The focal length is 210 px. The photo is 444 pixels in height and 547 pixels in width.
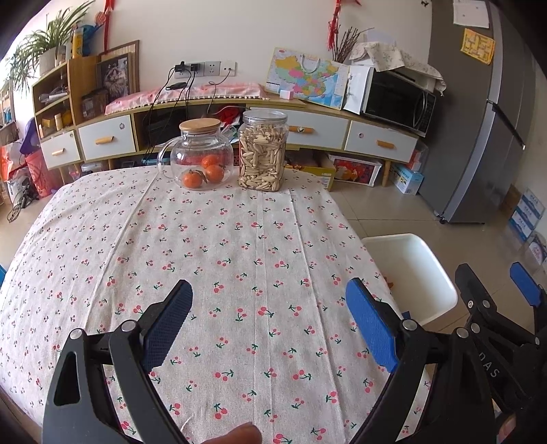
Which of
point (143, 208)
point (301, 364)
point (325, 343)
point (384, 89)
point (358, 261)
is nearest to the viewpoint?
point (301, 364)

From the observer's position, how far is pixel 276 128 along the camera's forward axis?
0.356 m

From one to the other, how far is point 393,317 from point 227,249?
0.258 meters

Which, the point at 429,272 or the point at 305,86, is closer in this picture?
the point at 429,272

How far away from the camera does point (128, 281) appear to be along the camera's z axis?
238mm

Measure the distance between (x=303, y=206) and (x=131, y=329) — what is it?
1.181ft

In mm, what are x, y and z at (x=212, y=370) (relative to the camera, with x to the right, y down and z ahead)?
(-59, 150, 175)

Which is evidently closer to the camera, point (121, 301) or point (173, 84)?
point (121, 301)

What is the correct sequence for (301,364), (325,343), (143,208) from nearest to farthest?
(301,364)
(325,343)
(143,208)

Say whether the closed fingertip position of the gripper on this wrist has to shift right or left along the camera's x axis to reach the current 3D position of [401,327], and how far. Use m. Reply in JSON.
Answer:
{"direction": "right", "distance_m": 0.053}

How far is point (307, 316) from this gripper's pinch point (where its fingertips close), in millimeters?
135

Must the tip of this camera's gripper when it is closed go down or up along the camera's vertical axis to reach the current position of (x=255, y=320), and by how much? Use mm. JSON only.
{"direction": "down", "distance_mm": 75}

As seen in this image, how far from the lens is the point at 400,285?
504mm

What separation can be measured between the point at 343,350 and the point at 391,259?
0.378m

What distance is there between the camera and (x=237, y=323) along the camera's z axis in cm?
22.1

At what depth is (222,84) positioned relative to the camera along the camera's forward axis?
33.04 inches

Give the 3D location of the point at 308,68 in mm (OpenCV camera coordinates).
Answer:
(209, -833, 874)

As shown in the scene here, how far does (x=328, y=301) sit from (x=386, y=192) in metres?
1.147

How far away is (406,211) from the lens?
1024 mm

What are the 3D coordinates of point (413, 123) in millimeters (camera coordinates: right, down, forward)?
(780, -557, 841)

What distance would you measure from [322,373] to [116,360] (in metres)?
0.205

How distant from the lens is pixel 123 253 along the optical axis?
10.55 inches

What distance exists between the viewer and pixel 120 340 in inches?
2.18

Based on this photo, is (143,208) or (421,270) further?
(421,270)

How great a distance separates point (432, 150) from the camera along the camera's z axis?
0.982 m

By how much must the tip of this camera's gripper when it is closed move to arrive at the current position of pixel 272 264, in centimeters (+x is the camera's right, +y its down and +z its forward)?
(0.4, 1.9, 16.1)

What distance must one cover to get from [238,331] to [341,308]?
0.131m
